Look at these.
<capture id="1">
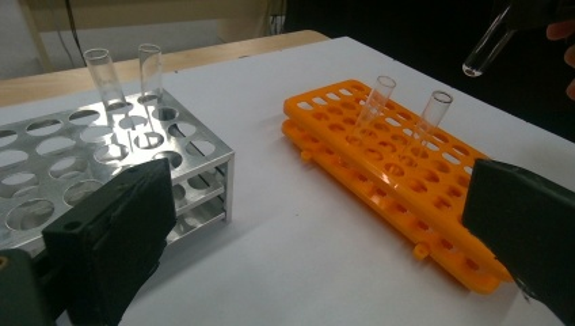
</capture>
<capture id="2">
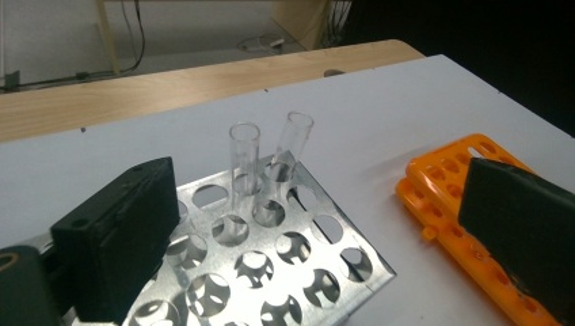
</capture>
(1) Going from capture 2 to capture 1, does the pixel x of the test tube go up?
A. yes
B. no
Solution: B. no
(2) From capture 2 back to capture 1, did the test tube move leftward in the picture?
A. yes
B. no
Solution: A. yes
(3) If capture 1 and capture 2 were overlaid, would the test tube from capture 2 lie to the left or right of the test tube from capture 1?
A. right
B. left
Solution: A. right
